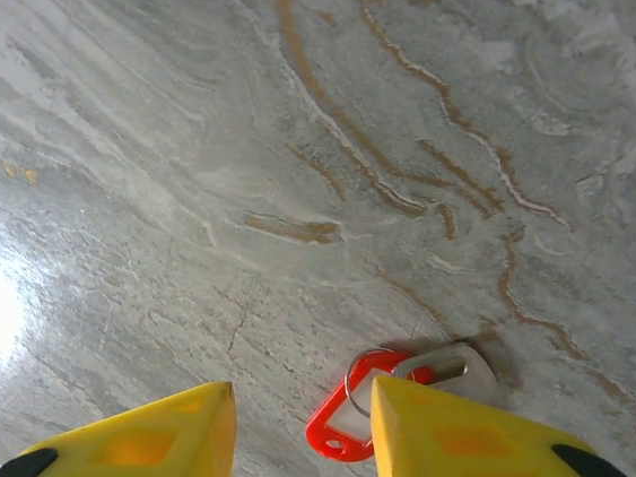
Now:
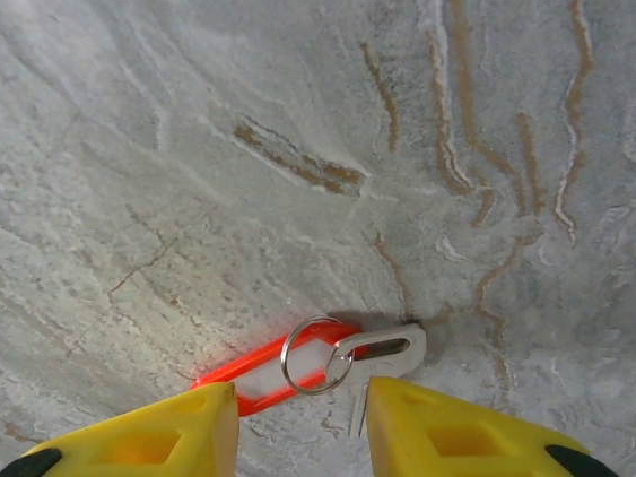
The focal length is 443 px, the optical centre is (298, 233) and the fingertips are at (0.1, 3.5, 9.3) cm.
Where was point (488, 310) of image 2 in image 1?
[532, 316]
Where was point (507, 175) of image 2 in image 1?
[447, 188]
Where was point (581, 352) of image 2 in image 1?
out of view
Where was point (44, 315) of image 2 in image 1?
[200, 376]
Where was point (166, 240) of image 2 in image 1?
[242, 305]
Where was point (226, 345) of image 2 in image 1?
[319, 387]
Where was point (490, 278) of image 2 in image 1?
[507, 282]
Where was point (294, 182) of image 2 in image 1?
[295, 243]
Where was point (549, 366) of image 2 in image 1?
out of view
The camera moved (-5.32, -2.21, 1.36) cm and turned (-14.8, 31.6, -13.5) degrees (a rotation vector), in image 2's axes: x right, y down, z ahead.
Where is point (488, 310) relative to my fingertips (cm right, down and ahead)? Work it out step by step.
Match in image 1: (532, 316)
Lens distortion: small
With the camera's turn undone = (532, 316) rotated by (14.8, -31.6, 13.5) degrees = (259, 215)
Parallax in x = 259 - 488 = -229 px
Pixels from centre = 259 - 298 = -39 px
Depth = (focal length * move right - pixels from centre * move ahead) / parallax = (443 * (-5.32) - (-39) * 1.36) / (-229) = (-2356.76 - (-53.04)) / (-229) = -2303.72 / (-229) = 10.1 cm
Right of the camera = (x - centre x) * depth / focal length = (488 - 298) * 10.1 / 443 = 4.3 cm
Down from the camera = (y - centre y) * depth / focal length = (310 - 233) * 10.1 / 443 = 1.8 cm
From the fingertips = (right, down, depth) - fingertips = (4.3, 1.8, 10.1) - (0.1, 3.5, 9.3) = (4.2, -1.7, 0.8) cm
Would closing now pinch that exact spot? maybe
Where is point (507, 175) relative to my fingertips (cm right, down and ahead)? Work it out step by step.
Match in image 1: (447, 188)
Lens distortion: small
With the camera's turn undone = (447, 188) rotated by (14.8, -31.6, 13.5) degrees = (219, 77)
Parallax in x = 219 - 507 = -288 px
Pixels from centre = 219 - 298 = -79 px
Depth = (focal length * move right - pixels from centre * move ahead) / parallax = (443 * (-5.32) - (-79) * 1.36) / (-288) = (-2356.76 - (-107.44)) / (-288) = -2249.32 / (-288) = 7.8 cm
Right of the camera = (x - centre x) * depth / focal length = (507 - 298) * 7.8 / 443 = 3.7 cm
Down from the camera = (y - centre y) * depth / focal length = (175 - 233) * 7.8 / 443 = -1.0 cm
From the fingertips = (right, down, depth) - fingertips = (3.7, -1.0, 7.8) - (0.1, 3.5, 9.3) = (3.6, -4.5, -1.5) cm
Would closing now pinch that exact spot? no
